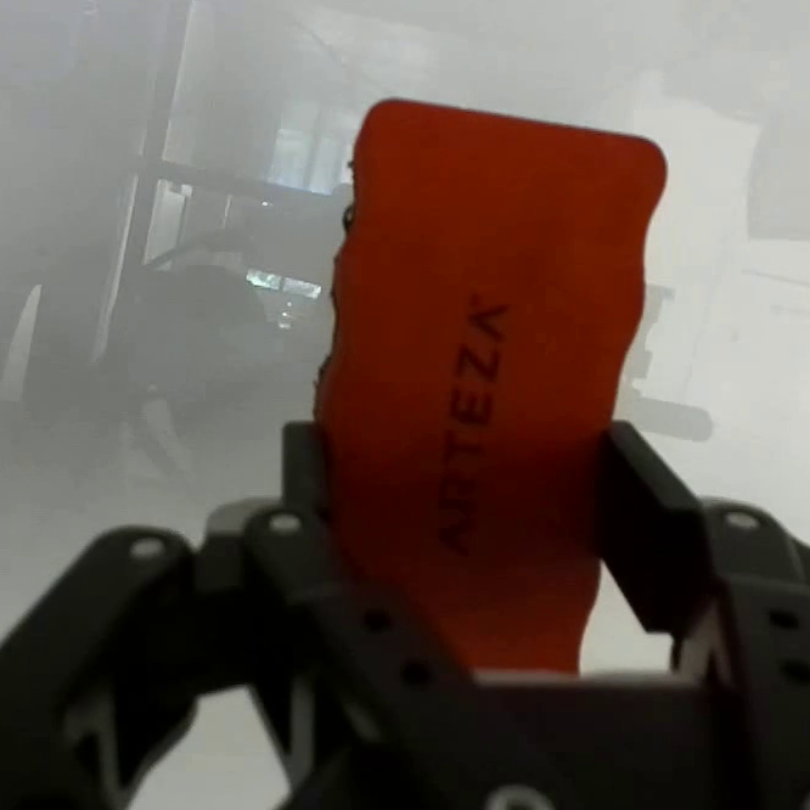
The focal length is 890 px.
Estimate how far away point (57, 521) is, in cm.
29.8
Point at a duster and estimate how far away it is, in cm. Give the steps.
Position in the image: (493, 386)
Endpoints: (326, 364), (612, 412)
Size in pixels = sqrt((612 - 326)^2 + (412 - 364)^2) = 290 px
Real size: about 5.1 cm
Depth = focal length * real size / size in pixels = 890 * 5.1 / 290 = 15.7 cm
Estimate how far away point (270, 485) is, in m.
0.311
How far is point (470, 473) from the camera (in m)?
0.157
